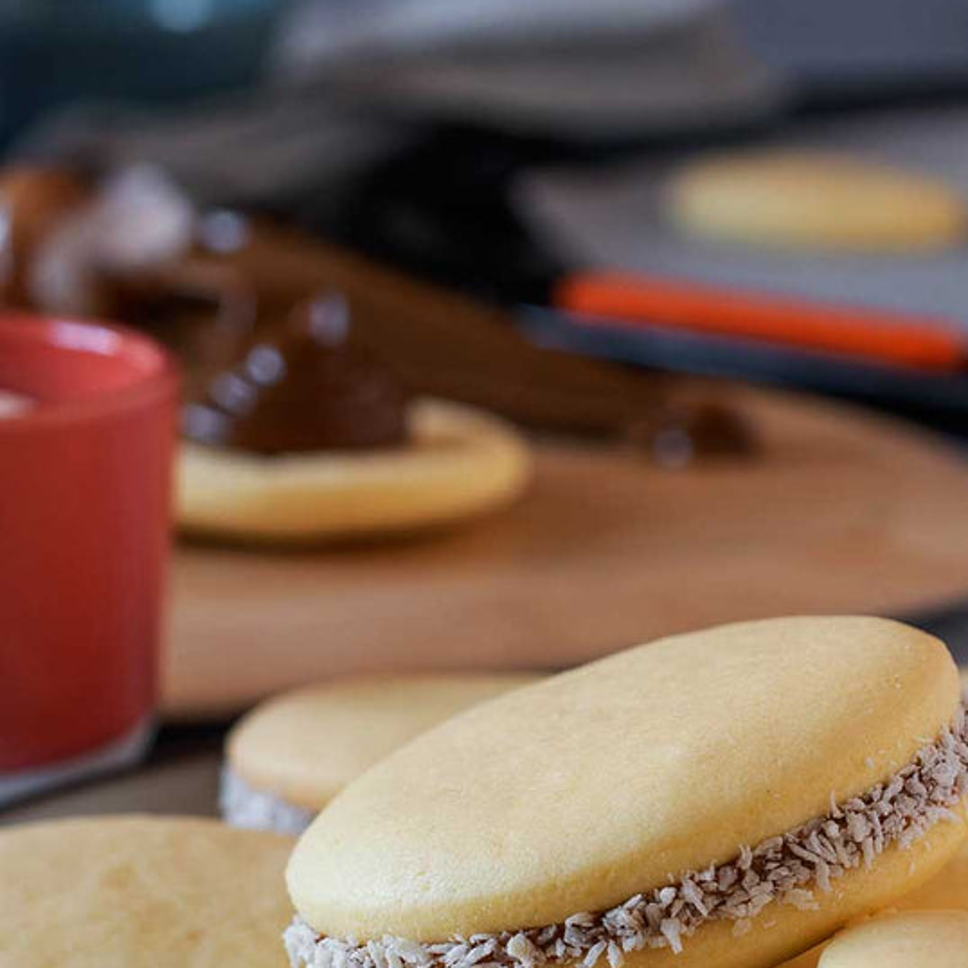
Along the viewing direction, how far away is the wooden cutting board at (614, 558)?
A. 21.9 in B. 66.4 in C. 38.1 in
A
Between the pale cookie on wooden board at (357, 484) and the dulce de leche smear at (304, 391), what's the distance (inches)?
0.8 in
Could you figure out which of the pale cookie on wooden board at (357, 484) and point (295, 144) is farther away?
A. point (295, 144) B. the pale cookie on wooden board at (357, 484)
A
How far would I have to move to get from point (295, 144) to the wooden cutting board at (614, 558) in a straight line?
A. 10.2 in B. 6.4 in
B
